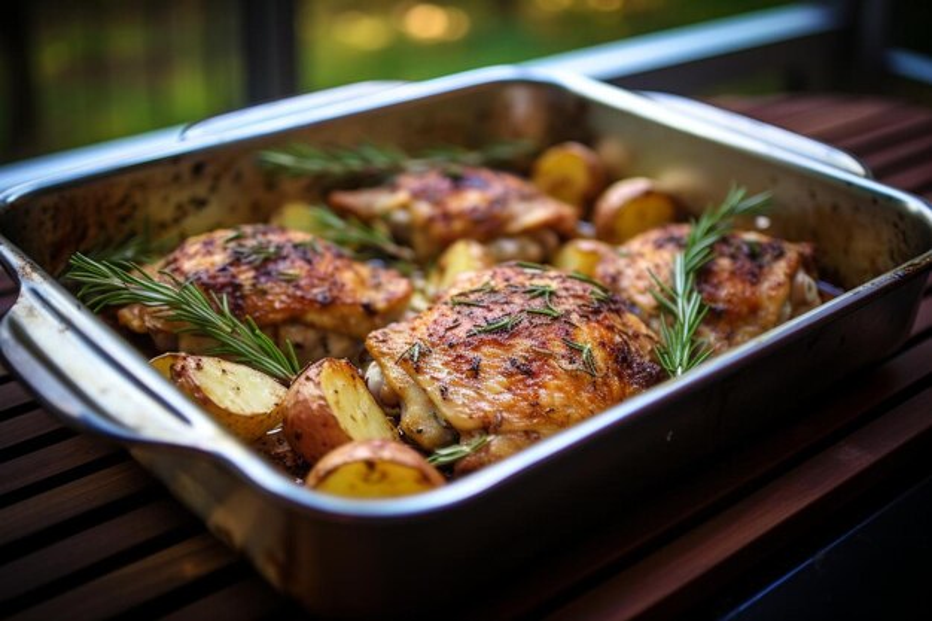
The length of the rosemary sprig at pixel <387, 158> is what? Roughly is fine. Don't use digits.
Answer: Fourteen centimetres
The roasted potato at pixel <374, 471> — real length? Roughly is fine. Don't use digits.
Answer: Five centimetres
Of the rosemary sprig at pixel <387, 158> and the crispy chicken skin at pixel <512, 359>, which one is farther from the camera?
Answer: The rosemary sprig
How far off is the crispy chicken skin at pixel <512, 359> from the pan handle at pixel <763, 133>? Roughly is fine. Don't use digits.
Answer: Twenty-four centimetres
